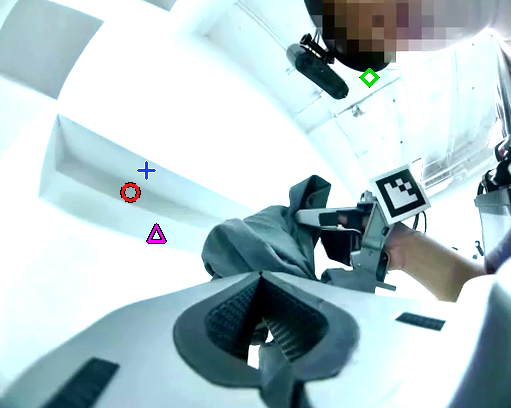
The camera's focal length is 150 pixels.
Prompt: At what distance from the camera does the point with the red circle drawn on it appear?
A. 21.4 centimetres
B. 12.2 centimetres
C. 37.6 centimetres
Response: C.

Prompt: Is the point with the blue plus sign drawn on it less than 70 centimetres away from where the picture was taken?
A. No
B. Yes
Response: B.

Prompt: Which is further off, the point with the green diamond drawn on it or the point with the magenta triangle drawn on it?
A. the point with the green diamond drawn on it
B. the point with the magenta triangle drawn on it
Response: A.

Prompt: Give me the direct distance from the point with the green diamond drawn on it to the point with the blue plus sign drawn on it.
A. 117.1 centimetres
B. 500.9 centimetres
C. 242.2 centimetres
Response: C.

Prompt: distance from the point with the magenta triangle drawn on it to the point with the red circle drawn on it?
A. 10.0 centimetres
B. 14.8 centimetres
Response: B.

